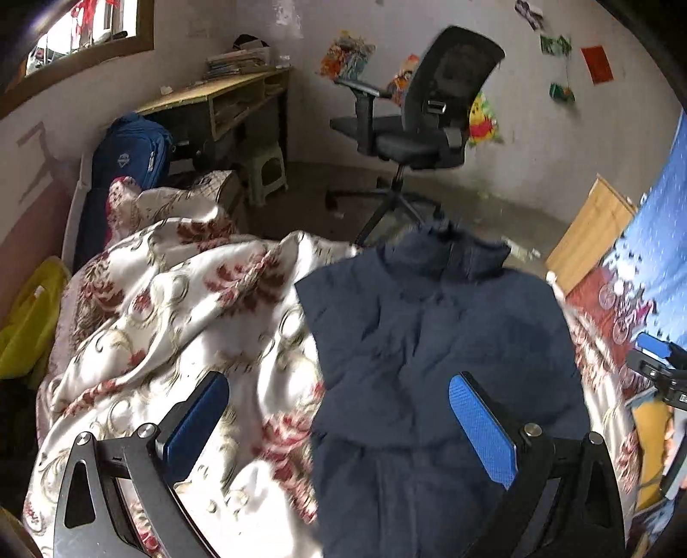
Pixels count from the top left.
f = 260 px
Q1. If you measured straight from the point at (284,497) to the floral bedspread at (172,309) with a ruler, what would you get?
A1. roughly 27.0 centimetres

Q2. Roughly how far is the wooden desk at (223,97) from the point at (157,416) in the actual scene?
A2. roughly 84.1 centimetres

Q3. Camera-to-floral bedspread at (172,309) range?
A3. roughly 29.3 centimetres

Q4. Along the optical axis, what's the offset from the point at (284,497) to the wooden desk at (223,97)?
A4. roughly 34.1 centimetres

